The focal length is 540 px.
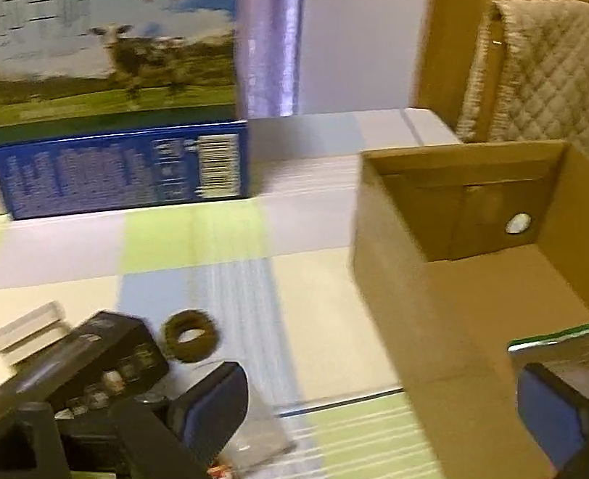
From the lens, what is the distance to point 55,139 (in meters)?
0.507

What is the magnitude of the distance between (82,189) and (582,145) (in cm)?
76.0

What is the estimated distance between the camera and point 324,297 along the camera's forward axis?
1.581ft

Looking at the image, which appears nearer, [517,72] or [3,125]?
[3,125]

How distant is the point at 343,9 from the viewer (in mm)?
1071

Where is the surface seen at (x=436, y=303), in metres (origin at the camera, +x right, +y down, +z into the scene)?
(0.083, 0.038, 0.313)

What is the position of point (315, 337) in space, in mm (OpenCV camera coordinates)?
(16, 81, 446)

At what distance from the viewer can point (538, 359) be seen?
1.280ft

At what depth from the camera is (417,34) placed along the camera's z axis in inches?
29.19

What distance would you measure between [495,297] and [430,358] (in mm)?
173

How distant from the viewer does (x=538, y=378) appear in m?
0.124

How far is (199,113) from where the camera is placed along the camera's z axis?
0.526m

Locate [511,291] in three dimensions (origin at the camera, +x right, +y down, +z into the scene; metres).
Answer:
(0.205, 0.050, 0.485)

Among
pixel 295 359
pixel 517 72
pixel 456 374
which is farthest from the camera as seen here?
pixel 517 72

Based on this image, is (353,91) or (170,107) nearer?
(170,107)

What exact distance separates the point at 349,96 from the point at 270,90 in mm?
544

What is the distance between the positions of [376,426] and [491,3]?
24.07 inches

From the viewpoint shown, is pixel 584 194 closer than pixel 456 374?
No

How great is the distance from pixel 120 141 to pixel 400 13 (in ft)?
1.632

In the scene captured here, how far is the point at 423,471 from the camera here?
0.348m

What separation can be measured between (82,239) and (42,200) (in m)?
0.069

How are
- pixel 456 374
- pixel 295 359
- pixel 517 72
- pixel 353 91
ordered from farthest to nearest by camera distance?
pixel 353 91, pixel 517 72, pixel 295 359, pixel 456 374

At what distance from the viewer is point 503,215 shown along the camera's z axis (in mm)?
497
